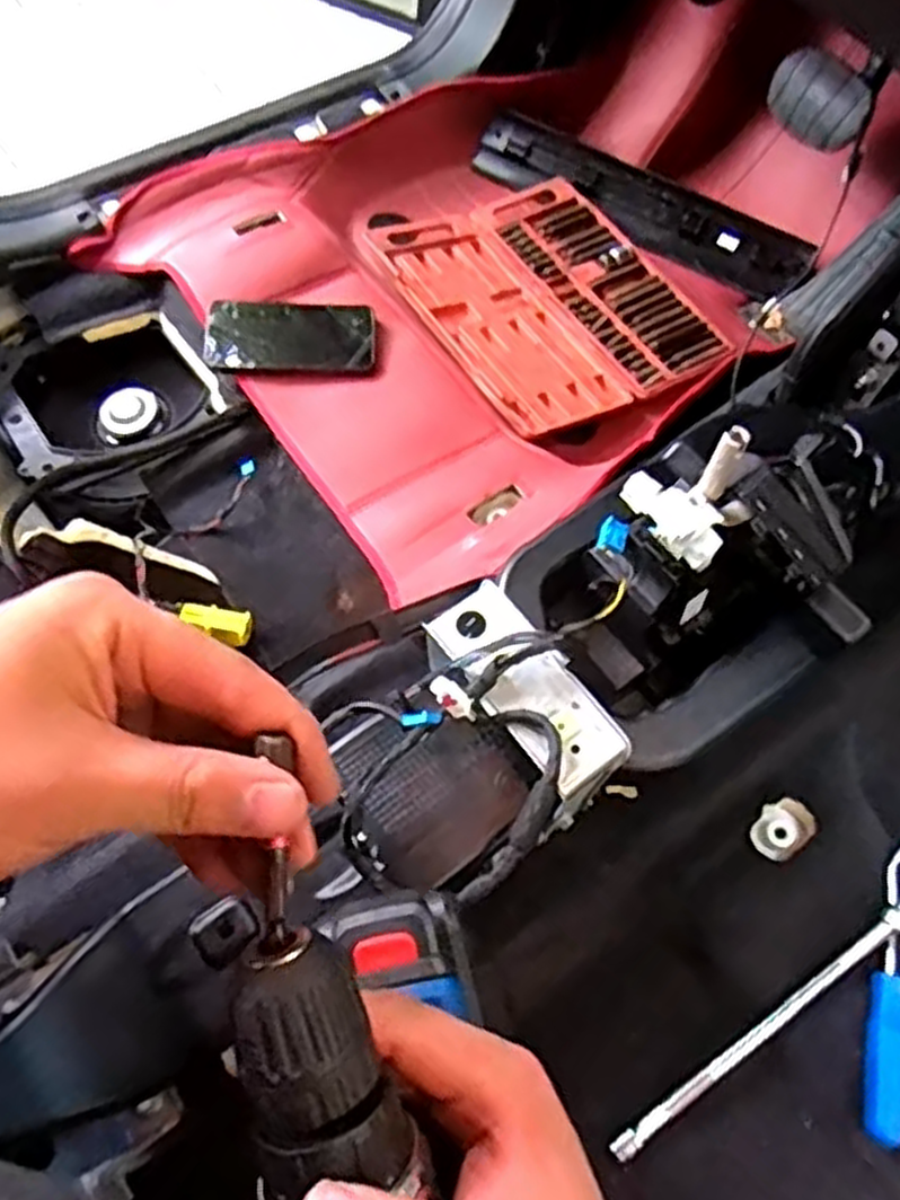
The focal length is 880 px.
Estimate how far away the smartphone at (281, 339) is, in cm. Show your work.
Opposite edges: (204, 335), (377, 342)
Actual size parallel to the image plane ≈ 16.6 cm
Apparent size = √((377 - 204)² + (342 - 335)²) = 173 px
Distance = focal length × actual size / apparent size = 880 × 16.6 / 173 = 84.4 cm
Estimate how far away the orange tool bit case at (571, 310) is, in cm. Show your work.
Opposite edges: (370, 230), (728, 350)
Actual size parallel to the image plane ≈ 40.6 cm
Apparent size = √((728 - 370)² + (350 - 230)²) = 378 px
Distance = focal length × actual size / apparent size = 880 × 40.6 / 378 = 94.5 cm
